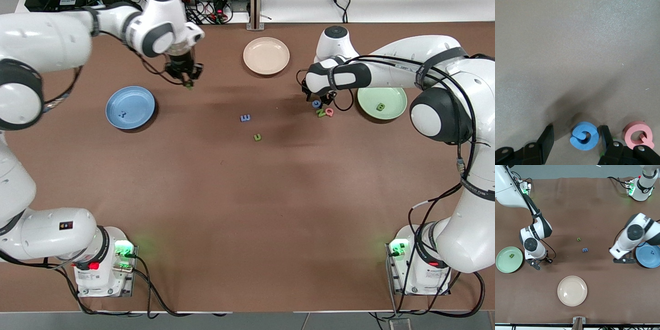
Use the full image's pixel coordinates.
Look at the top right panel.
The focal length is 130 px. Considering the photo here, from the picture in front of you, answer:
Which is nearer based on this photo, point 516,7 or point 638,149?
point 638,149

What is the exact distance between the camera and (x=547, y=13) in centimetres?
13.6

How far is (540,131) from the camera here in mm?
157

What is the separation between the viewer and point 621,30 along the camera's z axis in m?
0.136

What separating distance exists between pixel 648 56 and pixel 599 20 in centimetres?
6.6

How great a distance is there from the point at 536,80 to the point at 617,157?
0.107 metres

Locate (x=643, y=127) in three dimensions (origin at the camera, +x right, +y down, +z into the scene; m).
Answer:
(0.075, 0.052, 0.145)

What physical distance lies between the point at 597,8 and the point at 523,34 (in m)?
0.080

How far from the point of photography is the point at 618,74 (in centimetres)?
14.3

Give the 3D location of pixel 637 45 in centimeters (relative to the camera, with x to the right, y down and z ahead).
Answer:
(6.4, -3.9, 13.7)

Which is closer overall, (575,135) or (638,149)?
(638,149)

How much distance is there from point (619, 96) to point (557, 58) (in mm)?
80

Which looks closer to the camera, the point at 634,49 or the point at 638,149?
the point at 638,149

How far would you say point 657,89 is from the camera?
0.144 m

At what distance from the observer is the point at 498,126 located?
0.517 feet

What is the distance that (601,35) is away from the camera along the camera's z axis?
137mm

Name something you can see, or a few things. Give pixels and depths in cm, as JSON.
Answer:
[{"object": "blue letter", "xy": [584, 135], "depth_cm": 14.7}]

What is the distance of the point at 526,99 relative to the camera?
15.1 centimetres
